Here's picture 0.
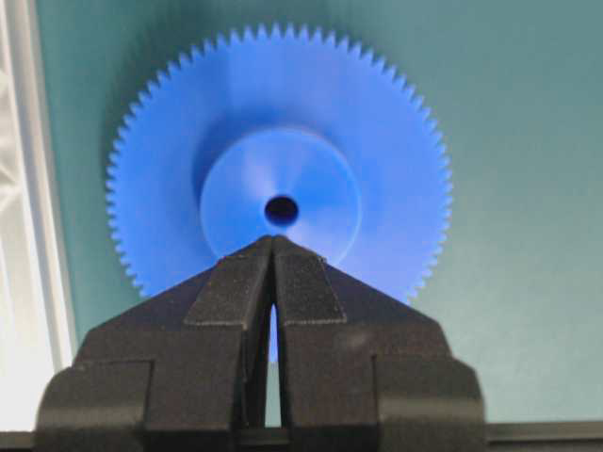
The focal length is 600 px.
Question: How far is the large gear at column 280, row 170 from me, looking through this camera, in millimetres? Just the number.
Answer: 217

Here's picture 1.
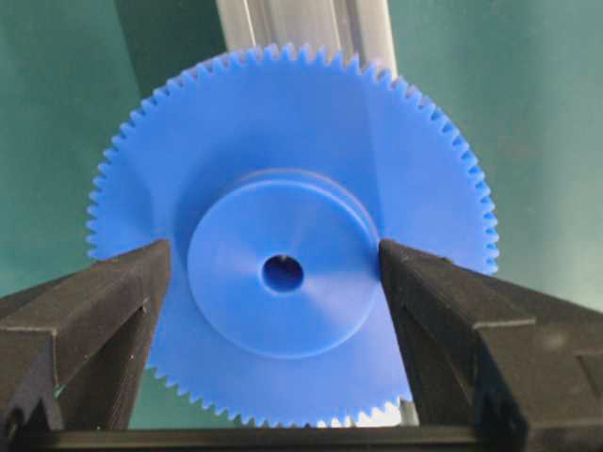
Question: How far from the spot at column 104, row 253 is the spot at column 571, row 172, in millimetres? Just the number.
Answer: 201

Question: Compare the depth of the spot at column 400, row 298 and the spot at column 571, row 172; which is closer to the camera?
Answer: spot at column 400, row 298

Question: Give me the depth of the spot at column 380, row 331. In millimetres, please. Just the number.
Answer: 160

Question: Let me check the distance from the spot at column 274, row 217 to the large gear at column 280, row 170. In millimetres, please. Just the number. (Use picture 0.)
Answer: 19

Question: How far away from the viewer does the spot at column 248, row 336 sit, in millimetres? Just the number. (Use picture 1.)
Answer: 157

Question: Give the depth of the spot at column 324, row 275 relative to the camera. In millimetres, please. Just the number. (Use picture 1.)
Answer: 152

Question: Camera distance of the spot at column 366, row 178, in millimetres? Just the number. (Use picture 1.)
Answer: 162

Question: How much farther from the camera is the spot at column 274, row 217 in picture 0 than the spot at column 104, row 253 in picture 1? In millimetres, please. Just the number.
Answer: 52

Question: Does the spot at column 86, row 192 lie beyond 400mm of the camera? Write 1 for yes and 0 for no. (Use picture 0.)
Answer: 0

